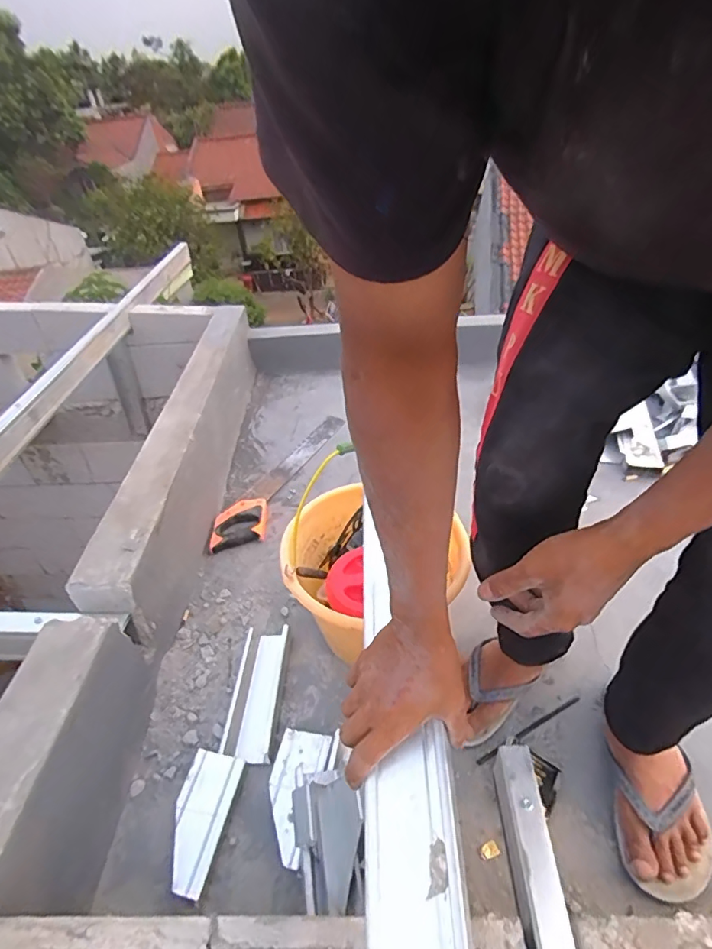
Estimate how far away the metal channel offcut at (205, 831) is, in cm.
66.6
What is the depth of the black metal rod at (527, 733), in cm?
73.7
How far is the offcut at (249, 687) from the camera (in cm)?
80.4
